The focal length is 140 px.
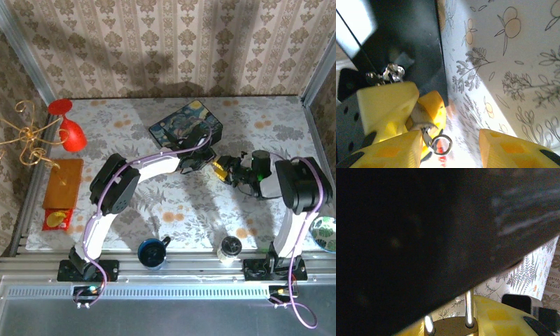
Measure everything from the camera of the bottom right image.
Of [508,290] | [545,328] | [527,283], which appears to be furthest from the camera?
[527,283]

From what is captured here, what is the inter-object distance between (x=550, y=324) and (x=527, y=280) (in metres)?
0.167

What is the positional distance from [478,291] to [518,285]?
0.449 ft

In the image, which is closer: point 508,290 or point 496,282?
point 496,282

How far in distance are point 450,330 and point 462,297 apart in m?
0.100

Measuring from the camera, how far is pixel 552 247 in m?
0.392

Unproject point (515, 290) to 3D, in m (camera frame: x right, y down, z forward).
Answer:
(0.135, 0.077, 0.275)

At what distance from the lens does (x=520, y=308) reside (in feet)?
0.546

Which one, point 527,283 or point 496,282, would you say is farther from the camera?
point 527,283

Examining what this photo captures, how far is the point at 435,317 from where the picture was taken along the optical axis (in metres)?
0.147

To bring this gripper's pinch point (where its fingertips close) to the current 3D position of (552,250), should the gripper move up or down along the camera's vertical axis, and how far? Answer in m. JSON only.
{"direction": "up", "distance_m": 0.040}

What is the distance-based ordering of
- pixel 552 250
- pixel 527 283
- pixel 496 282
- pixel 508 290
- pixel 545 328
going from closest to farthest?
pixel 545 328 < pixel 496 282 < pixel 508 290 < pixel 527 283 < pixel 552 250

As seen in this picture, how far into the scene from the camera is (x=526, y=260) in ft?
0.932

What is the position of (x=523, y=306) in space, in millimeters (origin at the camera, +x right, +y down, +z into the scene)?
(91, 65, 164)

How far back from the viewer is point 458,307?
0.554 ft

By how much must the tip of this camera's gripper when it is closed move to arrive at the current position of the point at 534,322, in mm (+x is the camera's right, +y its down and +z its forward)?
(35, -4, -36)

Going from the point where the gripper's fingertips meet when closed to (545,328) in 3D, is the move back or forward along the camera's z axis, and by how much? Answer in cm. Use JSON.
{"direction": "back", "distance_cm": 3.9}

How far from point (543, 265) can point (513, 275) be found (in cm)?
17.7

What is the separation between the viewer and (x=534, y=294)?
360mm

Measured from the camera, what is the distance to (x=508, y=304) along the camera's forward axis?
0.591 ft

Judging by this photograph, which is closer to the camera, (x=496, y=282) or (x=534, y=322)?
(x=534, y=322)

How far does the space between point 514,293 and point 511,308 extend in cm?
23.1

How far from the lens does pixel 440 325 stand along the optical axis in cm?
7.5

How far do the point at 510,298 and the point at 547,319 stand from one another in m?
0.043

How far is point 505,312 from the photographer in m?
0.069

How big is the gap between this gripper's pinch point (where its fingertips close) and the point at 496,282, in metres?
0.146

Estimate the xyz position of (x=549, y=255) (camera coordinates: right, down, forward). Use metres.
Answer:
(0.288, 0.008, 0.387)
